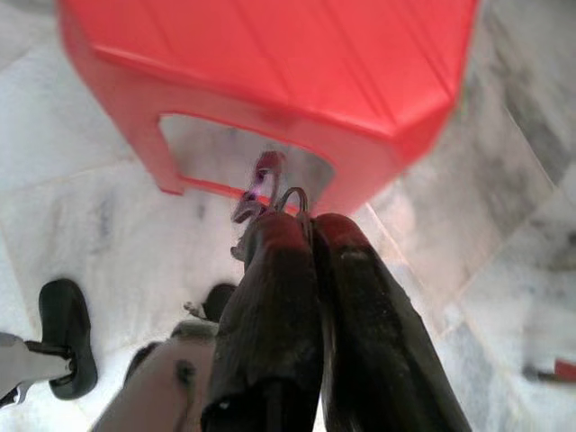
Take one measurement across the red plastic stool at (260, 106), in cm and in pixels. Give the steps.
Physical span ≈ 26.5 cm
Endpoints: (103, 106), (452, 106)
Span in the image = 452 - 103 = 349 px
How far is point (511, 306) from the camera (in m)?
0.700
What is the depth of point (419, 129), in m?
0.226
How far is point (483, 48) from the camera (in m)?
0.771
